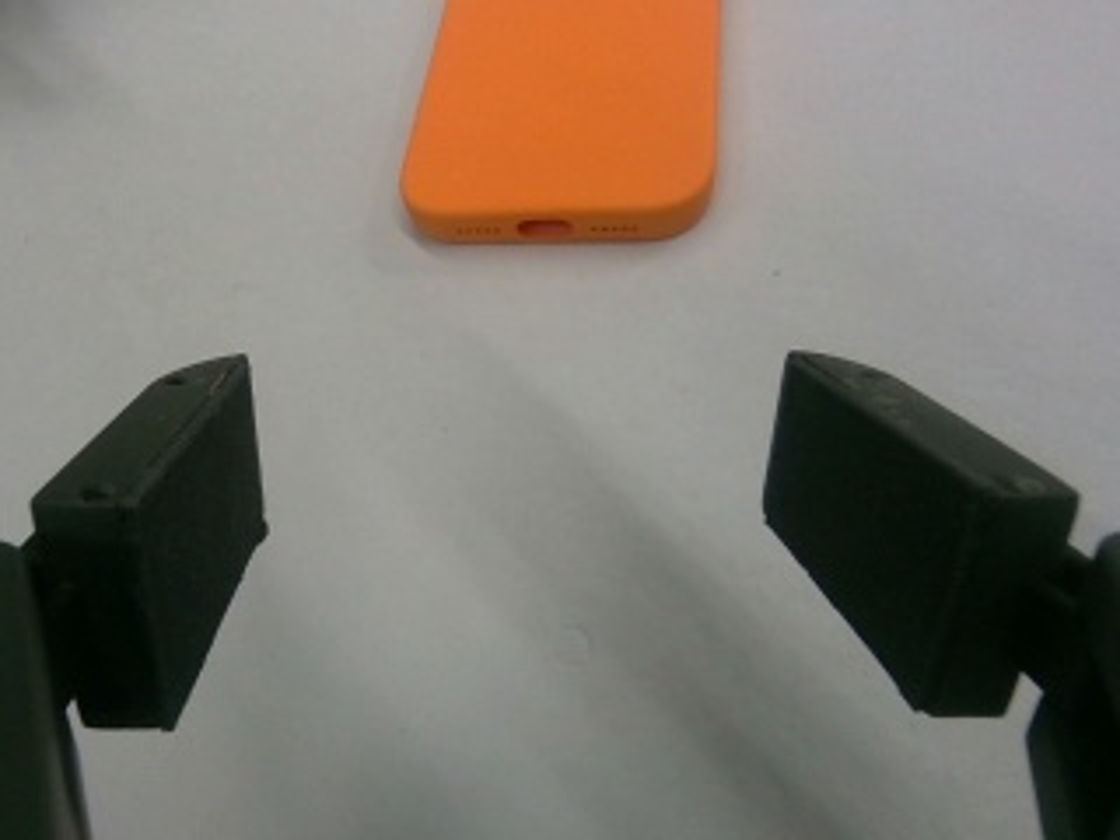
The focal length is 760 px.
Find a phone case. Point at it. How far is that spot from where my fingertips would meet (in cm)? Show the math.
Where the fingertips would meet: at (521, 464), depth ~ 11.2 cm
Phone case: at (561, 134), depth ~ 18.0 cm
Ahead = object depth - fingertip depth = 18.0 - 11.2 = 6.8 cm
Right of the fingertips ~ 1.5 cm
Down from the fingertips ~ -7.4 cm
Distance = sqrt(ahead**2 + right**2 + down**2) = sqrt(6.8**2 + 1.5**2 + (-7.4)**2) = 10.2 cm
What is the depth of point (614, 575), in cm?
14.0
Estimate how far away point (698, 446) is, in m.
0.15
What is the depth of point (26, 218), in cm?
23.2
